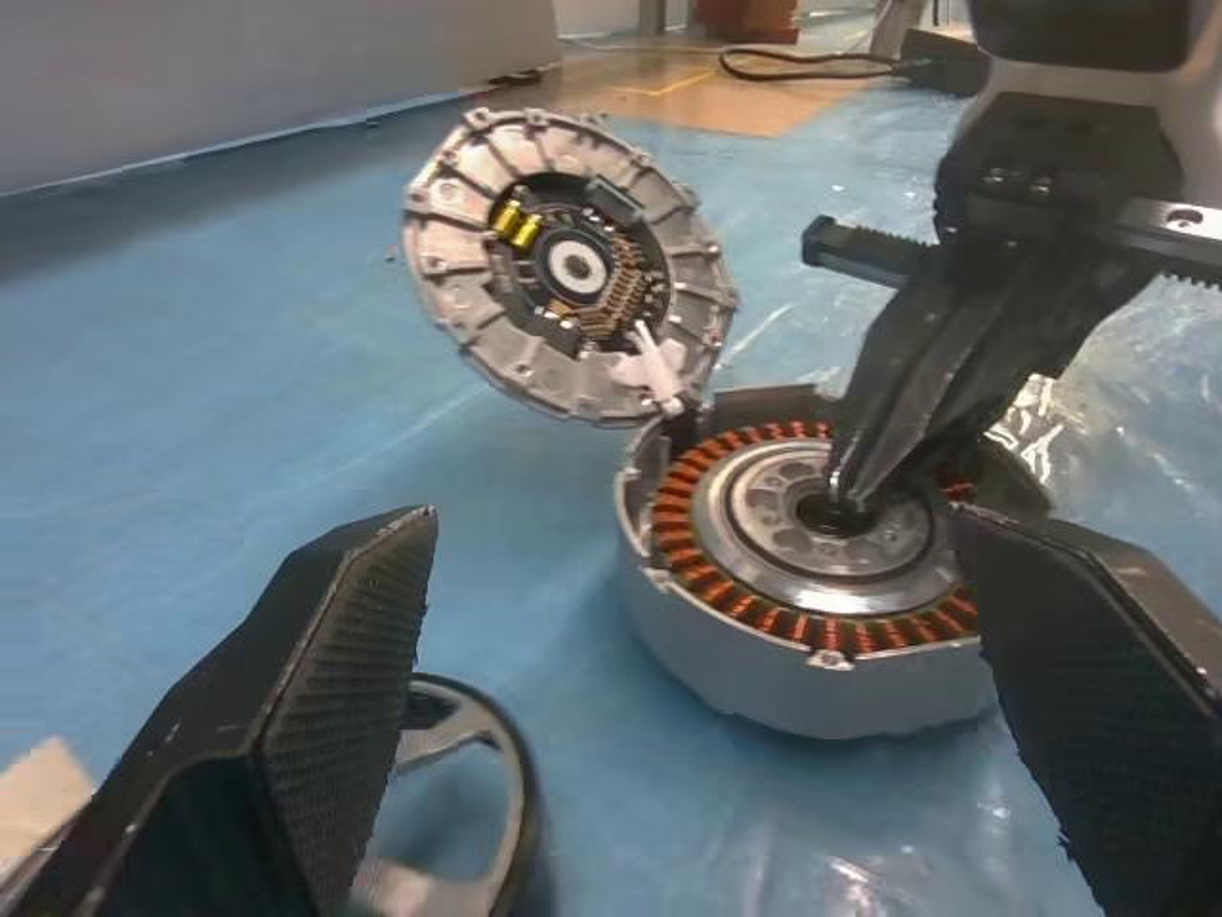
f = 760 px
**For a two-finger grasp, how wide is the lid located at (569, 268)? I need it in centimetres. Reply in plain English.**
The lid located at (569, 268) is approximately 8.8 cm in width.

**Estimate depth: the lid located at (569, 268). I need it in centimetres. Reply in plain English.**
Along the camera's viewing axis, the lid located at (569, 268) is 19.8 cm out.

